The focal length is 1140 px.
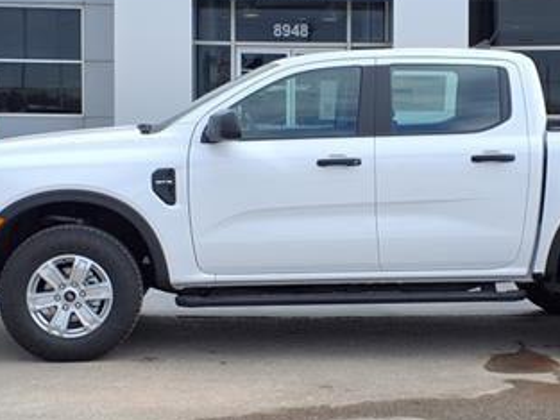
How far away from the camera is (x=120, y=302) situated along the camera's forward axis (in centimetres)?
735

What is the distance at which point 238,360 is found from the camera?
7.61m

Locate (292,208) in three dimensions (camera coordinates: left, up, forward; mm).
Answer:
(-81, 12, 7266)

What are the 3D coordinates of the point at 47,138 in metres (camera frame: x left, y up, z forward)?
(1.53, 0.47, 7.64)

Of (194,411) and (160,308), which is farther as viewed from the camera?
(160,308)

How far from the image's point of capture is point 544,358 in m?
7.45

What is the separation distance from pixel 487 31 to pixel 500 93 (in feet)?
48.7

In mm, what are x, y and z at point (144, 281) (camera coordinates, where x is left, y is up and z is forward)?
(892, -470, 7641)

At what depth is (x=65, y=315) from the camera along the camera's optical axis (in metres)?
7.42

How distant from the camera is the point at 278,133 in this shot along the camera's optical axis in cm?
737

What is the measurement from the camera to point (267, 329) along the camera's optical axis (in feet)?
28.3

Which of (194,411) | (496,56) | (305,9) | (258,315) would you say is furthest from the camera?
(305,9)

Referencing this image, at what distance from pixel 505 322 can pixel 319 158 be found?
7.99 ft

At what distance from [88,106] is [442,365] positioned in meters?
18.0

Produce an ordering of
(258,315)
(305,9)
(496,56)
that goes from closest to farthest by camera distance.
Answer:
(496,56), (258,315), (305,9)

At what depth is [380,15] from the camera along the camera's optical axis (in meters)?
20.6

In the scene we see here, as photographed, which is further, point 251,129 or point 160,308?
point 160,308

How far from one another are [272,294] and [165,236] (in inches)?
31.0

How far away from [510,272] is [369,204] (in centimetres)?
103

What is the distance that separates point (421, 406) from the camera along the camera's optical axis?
6307mm

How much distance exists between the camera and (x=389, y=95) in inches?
291

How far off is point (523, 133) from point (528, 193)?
40 cm

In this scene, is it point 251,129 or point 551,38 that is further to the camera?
point 551,38
